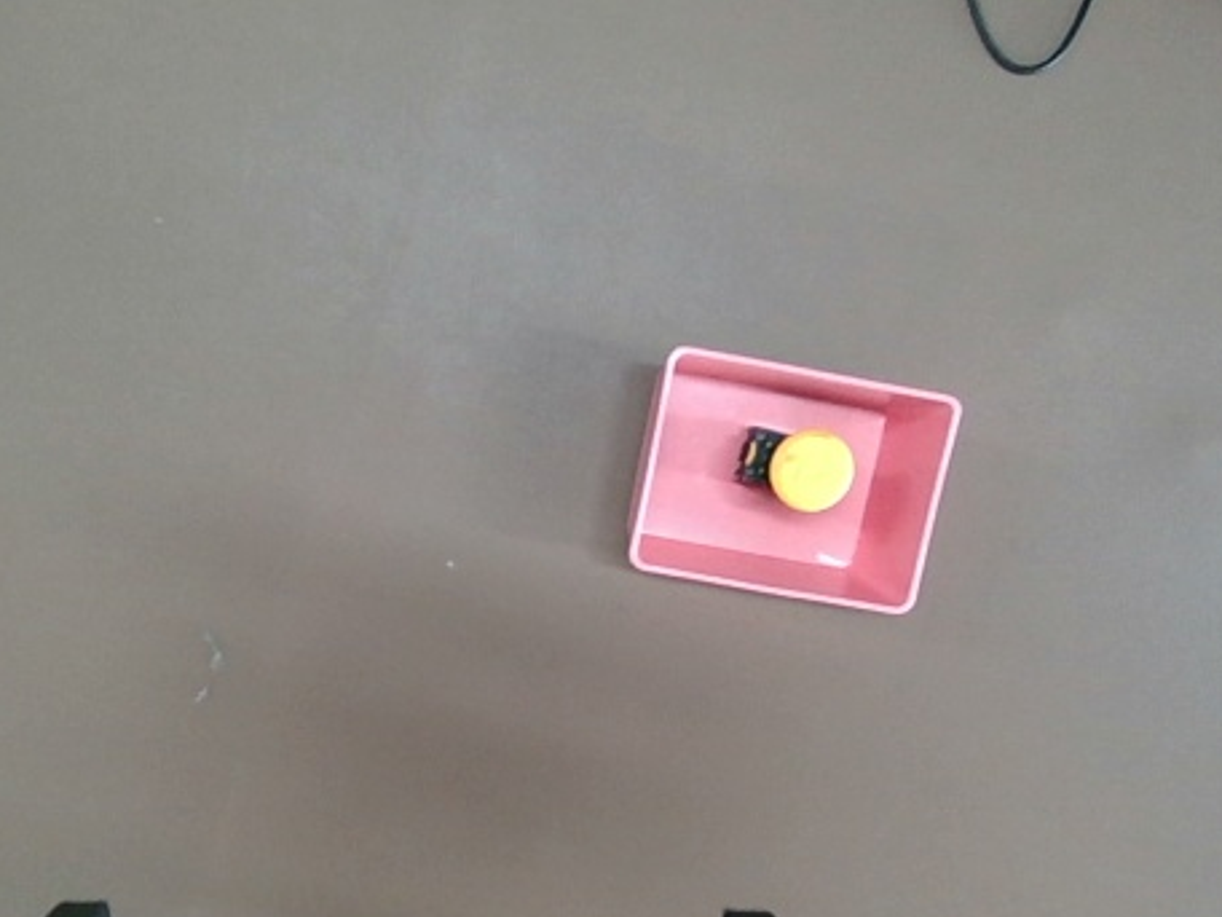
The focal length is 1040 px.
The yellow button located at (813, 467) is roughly 39 millimetres across.
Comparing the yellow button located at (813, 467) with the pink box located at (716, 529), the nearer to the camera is the yellow button.
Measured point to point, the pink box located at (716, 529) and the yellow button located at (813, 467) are 94 millimetres apart.
